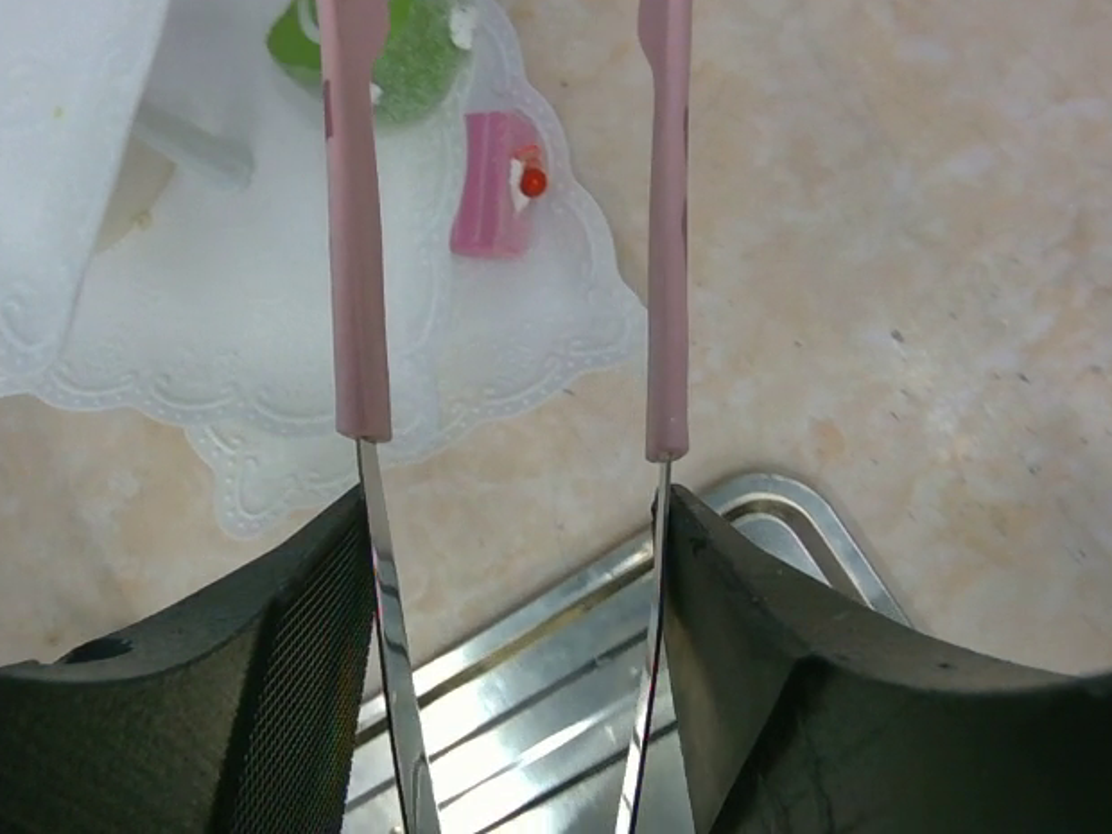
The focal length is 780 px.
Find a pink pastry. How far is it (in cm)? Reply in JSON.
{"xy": [508, 171], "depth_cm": 36.4}
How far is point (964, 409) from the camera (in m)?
0.35
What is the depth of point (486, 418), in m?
0.38
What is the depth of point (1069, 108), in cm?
34.5
